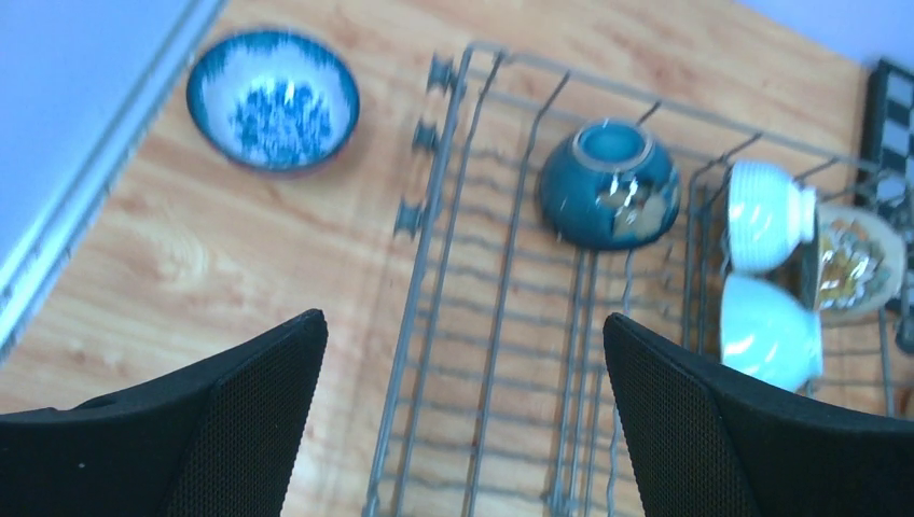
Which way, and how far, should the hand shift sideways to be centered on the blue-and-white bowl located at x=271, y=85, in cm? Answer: 16.2 centimetres to the left
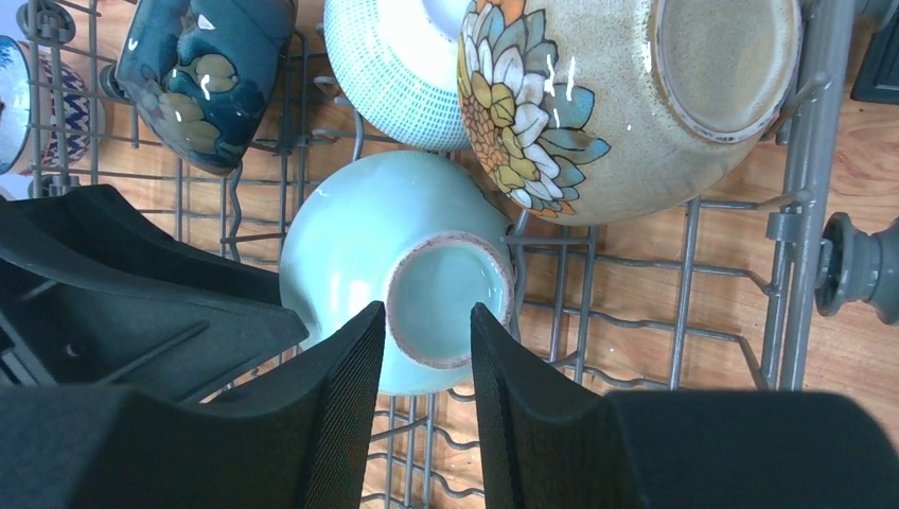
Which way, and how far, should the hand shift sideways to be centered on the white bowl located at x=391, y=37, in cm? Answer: 1.5 centimetres to the left
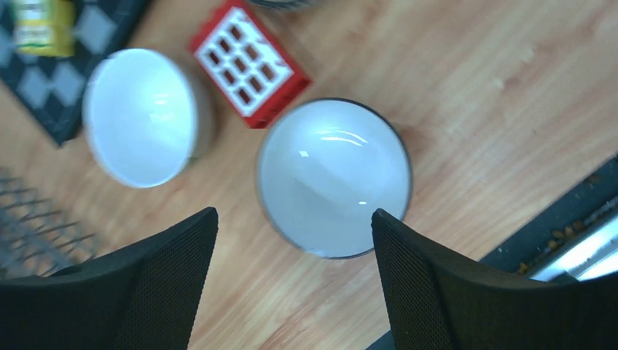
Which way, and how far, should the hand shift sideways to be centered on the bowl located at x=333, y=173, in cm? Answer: 2.9 centimetres to the right
